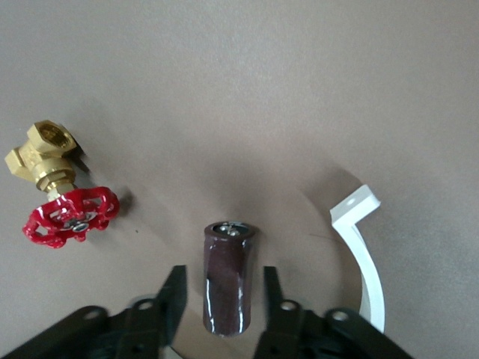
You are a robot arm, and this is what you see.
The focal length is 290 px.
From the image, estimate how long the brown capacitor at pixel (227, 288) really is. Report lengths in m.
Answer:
0.065 m
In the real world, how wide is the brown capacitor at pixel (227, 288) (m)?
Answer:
0.027 m
